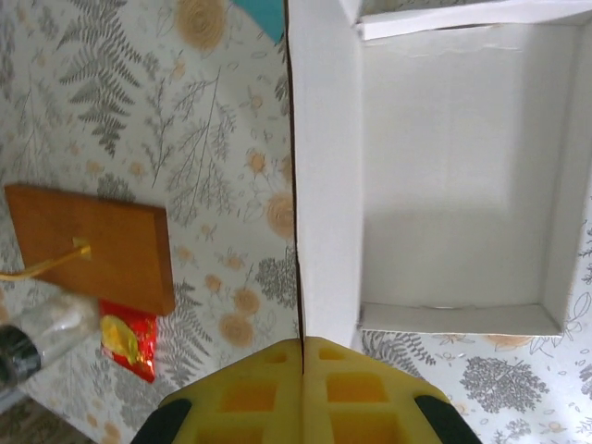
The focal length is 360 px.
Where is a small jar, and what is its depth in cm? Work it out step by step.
Location: (46, 330)
Opposite edges: (25, 311), (55, 359)
Span in the image = sqrt((55 - 25)^2 + (359 - 311)^2) = 57 px
True span ≈ 6.2 cm
Depth = focal length * true span / span in the image = 360 * 6.2 / 57 = 39.2 cm
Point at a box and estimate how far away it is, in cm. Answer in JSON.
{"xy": [442, 119], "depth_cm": 24.6}
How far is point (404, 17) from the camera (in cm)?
22.3
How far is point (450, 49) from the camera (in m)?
0.232
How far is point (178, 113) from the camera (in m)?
0.319
